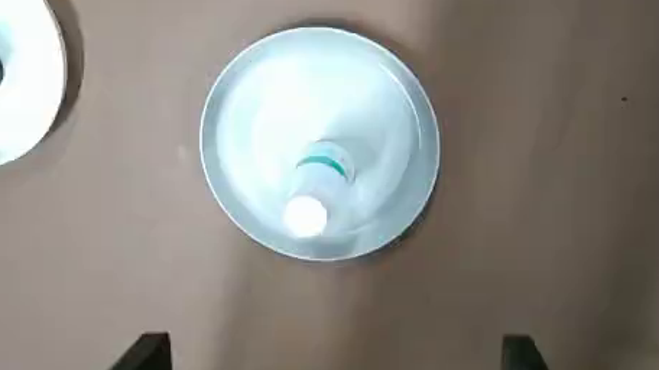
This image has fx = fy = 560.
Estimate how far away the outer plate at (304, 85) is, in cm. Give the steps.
True size ~ 18.4 cm
Edges: (200, 144), (438, 144)
Apparent size = 438 - 200 = 238 px
Distance = focal length * true size / apparent size = 560 * 18.4 / 238 = 43.3 cm
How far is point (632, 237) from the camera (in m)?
0.455
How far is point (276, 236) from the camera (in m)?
0.458
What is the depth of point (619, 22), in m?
0.407
